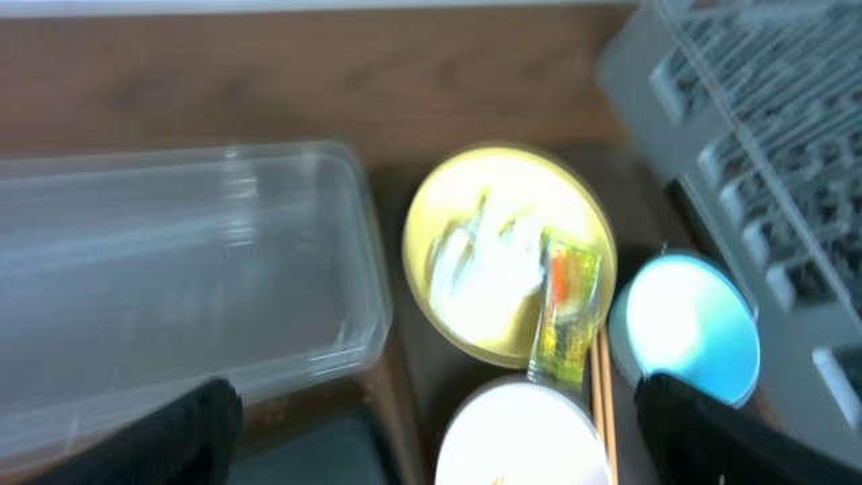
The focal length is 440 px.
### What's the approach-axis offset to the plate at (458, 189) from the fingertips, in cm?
29.9 centimetres

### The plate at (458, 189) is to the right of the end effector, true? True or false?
True

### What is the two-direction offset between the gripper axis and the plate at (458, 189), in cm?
2.1 centimetres to the right, 5.5 centimetres down

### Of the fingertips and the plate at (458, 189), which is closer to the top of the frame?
The plate at (458, 189)

